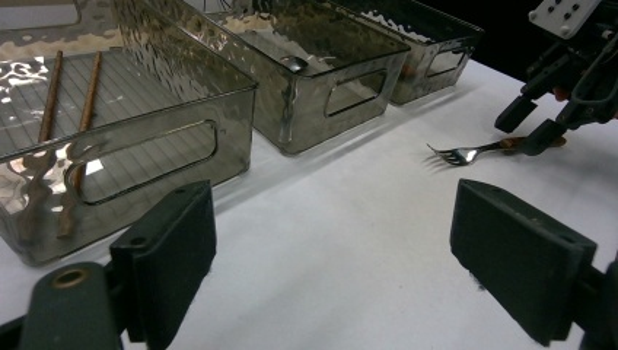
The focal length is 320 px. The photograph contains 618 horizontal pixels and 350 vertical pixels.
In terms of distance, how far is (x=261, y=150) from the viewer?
279 mm

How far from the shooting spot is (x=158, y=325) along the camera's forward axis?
0.222ft

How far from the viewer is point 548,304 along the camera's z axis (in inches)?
2.55

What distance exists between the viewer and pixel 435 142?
1.103 feet

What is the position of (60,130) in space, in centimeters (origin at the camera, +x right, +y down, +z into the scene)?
(-19.9, -3.6, 25.2)

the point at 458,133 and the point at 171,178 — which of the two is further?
the point at 458,133

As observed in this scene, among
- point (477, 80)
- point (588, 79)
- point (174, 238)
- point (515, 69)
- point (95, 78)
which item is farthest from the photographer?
point (515, 69)

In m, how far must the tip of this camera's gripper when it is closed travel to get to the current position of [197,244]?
0.05

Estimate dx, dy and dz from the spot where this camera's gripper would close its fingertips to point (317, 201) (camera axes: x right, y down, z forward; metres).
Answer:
(-0.003, 0.013, 0.132)

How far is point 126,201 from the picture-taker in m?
0.19

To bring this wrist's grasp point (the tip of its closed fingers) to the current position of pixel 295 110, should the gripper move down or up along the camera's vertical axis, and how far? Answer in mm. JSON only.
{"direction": "up", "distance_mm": 58}

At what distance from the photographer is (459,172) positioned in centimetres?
30.4

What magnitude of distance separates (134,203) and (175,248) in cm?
14.0

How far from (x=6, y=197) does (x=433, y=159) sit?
312 millimetres

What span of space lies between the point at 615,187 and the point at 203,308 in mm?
416

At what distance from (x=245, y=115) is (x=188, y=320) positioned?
128 mm

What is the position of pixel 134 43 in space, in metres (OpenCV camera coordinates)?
(-0.187, -0.142, 0.337)

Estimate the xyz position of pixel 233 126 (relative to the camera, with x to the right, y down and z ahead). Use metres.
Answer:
(-0.050, -0.033, 0.213)

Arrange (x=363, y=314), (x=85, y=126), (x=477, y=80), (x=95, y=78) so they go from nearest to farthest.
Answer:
1. (x=363, y=314)
2. (x=85, y=126)
3. (x=95, y=78)
4. (x=477, y=80)

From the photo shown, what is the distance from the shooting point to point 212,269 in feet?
0.63

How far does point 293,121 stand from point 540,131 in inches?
9.59

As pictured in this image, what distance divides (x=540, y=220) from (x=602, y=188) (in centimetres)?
35.7

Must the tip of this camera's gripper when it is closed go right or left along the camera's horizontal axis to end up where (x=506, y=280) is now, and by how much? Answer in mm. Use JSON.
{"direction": "right", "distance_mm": 38}

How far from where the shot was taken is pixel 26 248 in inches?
6.34

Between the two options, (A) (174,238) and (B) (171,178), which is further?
(B) (171,178)

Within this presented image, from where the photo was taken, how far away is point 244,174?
0.834 feet
